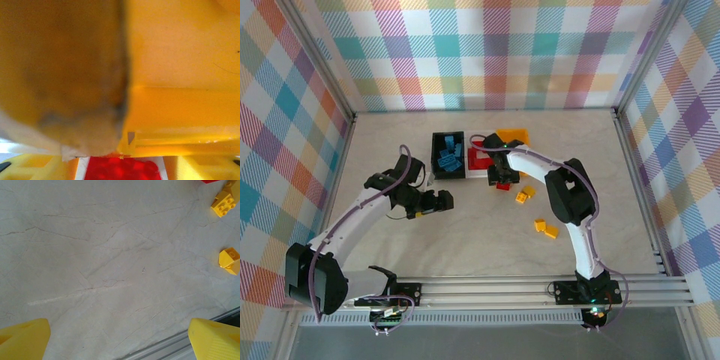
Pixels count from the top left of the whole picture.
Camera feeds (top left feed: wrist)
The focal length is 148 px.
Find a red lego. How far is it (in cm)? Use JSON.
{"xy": [120, 168], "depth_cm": 9.4}
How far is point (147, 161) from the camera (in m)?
0.100
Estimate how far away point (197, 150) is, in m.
0.065
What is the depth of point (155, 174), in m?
0.095
